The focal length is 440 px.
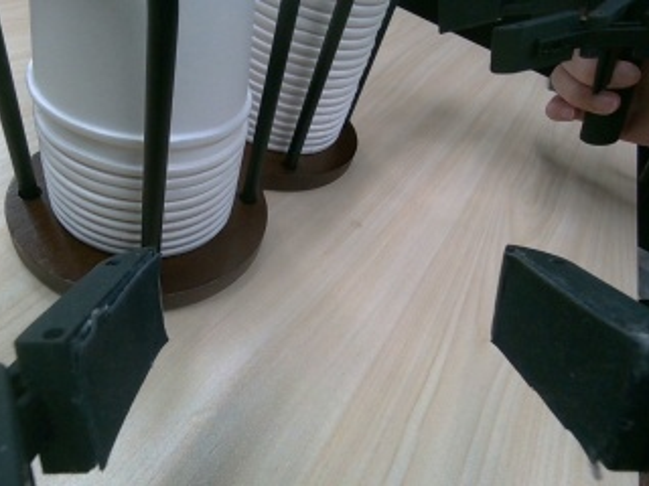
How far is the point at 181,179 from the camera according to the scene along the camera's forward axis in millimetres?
143

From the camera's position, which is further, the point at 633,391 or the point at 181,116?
the point at 181,116

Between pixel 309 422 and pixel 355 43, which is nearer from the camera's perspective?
pixel 309 422

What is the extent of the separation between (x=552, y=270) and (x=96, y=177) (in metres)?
0.130

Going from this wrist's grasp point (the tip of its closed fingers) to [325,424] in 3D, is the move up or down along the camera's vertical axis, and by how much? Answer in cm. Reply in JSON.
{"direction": "down", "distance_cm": 5.6}

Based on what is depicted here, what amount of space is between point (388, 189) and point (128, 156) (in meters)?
0.167

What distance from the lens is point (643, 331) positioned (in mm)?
65

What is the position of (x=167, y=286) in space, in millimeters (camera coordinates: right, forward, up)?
(-58, 158, -16)

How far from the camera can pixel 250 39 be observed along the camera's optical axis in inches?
5.54

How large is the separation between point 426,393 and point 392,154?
16.9cm

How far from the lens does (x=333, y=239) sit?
8.73 inches

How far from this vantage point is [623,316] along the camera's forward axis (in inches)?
2.73

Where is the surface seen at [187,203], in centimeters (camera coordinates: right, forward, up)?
(-4.9, 15.3, 1.4)

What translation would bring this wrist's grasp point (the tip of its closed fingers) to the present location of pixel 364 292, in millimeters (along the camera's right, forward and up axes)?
(18, 90, -15)

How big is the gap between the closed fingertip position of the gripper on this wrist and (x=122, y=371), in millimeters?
55

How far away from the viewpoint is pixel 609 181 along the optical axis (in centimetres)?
36.7

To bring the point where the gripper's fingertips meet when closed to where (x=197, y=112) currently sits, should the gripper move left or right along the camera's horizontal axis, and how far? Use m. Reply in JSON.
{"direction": "left", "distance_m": 0.039}

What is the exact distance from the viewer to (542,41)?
0.225 meters

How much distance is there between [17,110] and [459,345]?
196mm

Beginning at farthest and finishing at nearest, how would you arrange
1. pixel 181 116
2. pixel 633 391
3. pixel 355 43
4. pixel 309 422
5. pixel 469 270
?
pixel 469 270 > pixel 355 43 > pixel 309 422 > pixel 181 116 > pixel 633 391

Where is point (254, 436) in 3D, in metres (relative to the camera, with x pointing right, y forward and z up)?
(-0.023, 0.143, -0.064)

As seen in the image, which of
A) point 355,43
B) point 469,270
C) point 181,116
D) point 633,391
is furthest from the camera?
point 469,270

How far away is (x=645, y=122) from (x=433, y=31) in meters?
0.285

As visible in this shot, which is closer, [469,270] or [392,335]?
[392,335]

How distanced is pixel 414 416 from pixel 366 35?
16.9 centimetres

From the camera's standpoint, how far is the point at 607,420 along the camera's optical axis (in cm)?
6.9

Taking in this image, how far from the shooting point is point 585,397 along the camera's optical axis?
0.241 ft
